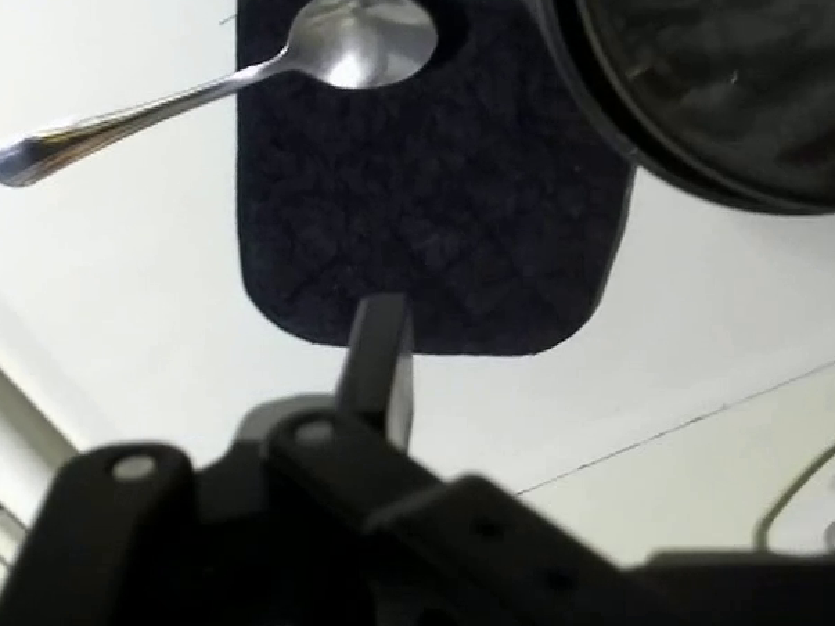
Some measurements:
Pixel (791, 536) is 5.3 centimeters above the countertop.
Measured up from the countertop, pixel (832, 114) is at 12.0 centimeters.
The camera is 35.7 centimeters above the countertop.
